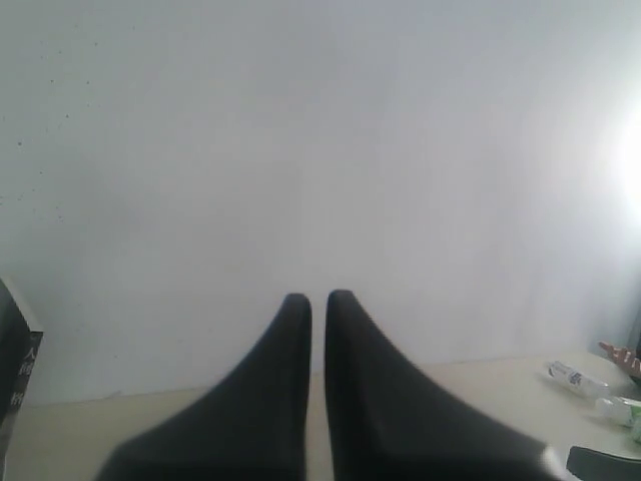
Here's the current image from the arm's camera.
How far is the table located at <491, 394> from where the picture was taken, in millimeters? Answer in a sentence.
Measured from the camera, the table located at <491, 394> is 1175 mm away.
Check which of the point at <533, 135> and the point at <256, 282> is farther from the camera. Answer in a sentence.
Of the pair the point at <533, 135> and the point at <256, 282>, the one farther out is the point at <533, 135>.
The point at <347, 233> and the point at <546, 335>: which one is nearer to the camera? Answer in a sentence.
From the camera's viewpoint, the closer of the point at <347, 233> and the point at <546, 335> is the point at <347, 233>.
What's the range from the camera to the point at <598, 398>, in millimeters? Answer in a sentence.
In this image, the depth of the point at <598, 398> is roughly 1271 mm.
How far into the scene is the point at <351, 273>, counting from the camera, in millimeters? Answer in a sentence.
Relative to the camera, the point at <351, 273> sits at a depth of 950 mm.
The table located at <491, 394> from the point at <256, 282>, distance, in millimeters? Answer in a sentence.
The 3D distance between the table located at <491, 394> and the point at <256, 282> comes to 688 mm.
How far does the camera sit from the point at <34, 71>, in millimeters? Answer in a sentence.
The camera sees the point at <34, 71> at a depth of 572 mm.
